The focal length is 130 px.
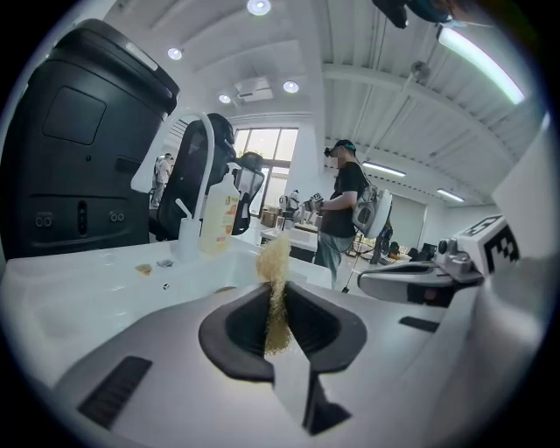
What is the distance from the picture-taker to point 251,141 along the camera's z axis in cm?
548.6

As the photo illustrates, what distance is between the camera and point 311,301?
0.243 feet

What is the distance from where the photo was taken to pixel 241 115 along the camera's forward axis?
4518 mm

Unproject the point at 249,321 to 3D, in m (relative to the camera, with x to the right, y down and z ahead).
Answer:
(-0.019, 0.068, 0.074)

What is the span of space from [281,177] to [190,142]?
4963mm

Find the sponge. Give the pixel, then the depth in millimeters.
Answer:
[275, 268], 104 millimeters

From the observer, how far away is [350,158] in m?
1.008

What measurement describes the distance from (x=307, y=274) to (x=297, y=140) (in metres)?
5.391

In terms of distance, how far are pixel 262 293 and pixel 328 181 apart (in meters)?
4.798

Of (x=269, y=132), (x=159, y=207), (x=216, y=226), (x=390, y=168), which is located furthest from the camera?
(x=269, y=132)

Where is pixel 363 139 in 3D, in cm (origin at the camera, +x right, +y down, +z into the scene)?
(193.4, -183.5, 241.4)

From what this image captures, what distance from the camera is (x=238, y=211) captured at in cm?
128.8

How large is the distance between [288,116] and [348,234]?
5.394m

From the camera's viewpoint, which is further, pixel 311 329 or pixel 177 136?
pixel 177 136

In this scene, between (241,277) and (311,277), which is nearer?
(311,277)

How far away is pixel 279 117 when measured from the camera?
4.532 meters

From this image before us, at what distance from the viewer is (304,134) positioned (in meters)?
4.541

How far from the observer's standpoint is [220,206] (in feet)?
1.255
